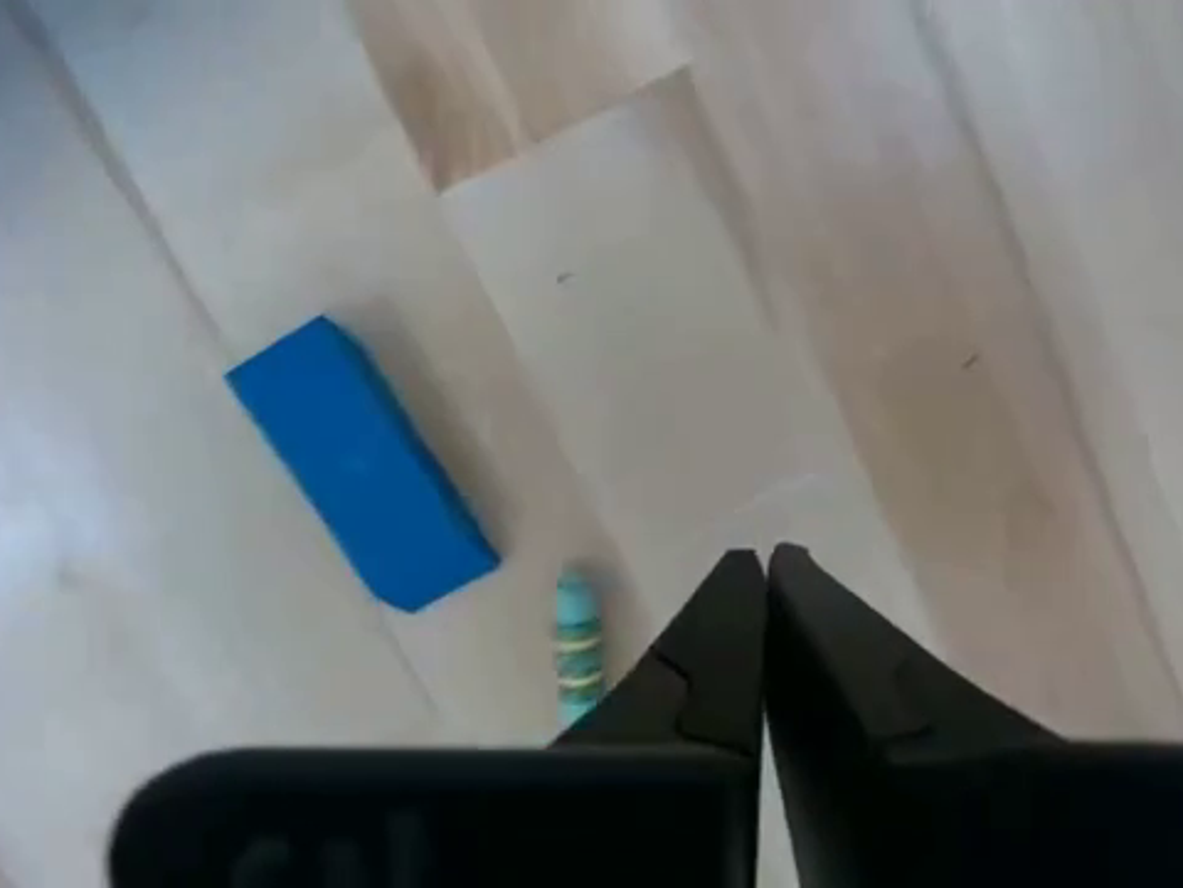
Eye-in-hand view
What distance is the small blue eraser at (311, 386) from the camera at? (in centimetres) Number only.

12.8

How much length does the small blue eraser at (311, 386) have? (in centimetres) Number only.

4.9

